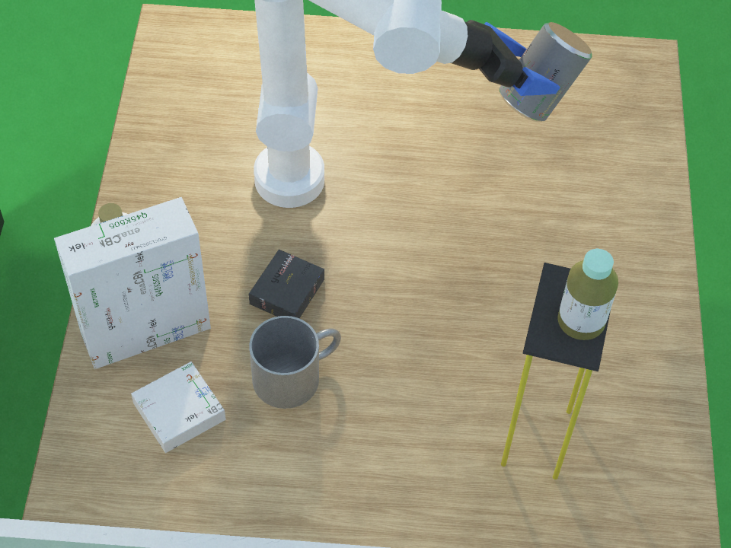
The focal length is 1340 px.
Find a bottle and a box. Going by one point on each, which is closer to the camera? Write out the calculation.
Bottle: pixel (588, 295), depth ≈ 138.8 cm
Box: pixel (178, 406), depth ≈ 169.3 cm
Compare the depths: 138.8 < 169.3
Closer to the camera: bottle
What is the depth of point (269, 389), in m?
1.694
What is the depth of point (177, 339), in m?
1.778
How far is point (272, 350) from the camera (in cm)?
176.1
